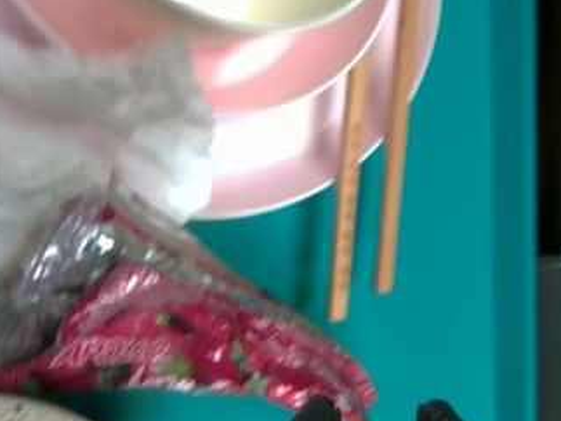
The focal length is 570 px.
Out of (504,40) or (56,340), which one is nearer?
(56,340)

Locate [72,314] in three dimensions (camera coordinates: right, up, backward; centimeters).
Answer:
(-5.3, -2.7, -15.9)

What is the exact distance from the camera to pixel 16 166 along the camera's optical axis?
15.8cm

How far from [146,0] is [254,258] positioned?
0.113 meters

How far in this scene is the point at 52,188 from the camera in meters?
0.160

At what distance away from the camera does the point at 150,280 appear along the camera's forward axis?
0.163m

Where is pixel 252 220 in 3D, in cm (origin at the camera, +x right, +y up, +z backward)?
(-1.0, -0.4, -22.3)

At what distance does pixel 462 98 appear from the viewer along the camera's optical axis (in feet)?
0.837

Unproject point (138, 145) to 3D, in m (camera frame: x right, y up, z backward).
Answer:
(-0.037, 0.017, -0.159)

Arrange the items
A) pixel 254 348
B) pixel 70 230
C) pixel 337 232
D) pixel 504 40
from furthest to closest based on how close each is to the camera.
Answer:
pixel 504 40, pixel 337 232, pixel 254 348, pixel 70 230

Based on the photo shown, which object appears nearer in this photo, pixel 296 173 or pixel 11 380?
pixel 11 380

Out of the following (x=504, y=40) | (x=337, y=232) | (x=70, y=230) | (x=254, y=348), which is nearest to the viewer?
(x=70, y=230)

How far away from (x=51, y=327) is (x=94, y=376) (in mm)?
24

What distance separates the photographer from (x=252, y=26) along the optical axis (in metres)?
0.127

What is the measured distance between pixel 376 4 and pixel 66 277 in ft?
0.396

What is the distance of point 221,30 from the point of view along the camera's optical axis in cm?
12.9

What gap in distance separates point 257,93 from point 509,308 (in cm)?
17.3

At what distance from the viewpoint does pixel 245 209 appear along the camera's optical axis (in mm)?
199

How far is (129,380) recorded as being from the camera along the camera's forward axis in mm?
183

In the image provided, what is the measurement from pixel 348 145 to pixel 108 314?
0.096m

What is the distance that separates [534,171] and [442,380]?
0.110 meters

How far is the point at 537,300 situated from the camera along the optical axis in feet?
0.915

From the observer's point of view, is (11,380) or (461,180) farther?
(461,180)
